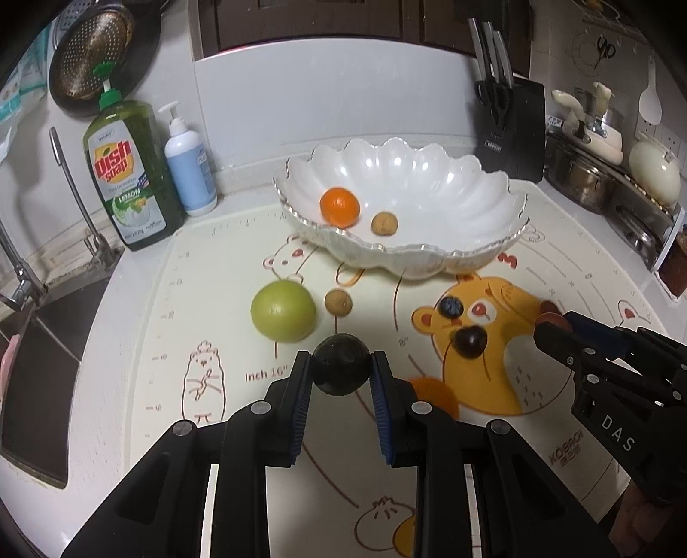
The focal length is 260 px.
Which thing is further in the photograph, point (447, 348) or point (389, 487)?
point (447, 348)

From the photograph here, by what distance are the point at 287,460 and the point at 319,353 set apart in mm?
56

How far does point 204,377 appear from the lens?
18.4cm

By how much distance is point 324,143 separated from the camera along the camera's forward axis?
405mm

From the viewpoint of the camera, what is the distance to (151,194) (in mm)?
275

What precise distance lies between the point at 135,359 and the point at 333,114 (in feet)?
1.465

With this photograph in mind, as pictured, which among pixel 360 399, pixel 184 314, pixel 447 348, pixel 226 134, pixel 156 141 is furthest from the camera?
pixel 226 134

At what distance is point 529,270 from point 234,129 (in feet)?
1.534

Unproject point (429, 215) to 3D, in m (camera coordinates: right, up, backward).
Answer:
(0.114, 0.098, -0.317)

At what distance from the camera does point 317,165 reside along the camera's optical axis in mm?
330

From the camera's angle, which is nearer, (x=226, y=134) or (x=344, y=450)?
(x=344, y=450)

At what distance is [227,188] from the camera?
1.309 ft

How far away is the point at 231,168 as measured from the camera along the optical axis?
383mm

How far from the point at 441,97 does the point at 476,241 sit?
335 millimetres

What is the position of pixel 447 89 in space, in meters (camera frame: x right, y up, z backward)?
(0.204, 0.387, -0.365)

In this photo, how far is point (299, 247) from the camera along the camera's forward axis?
0.288 metres

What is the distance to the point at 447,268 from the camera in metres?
0.201
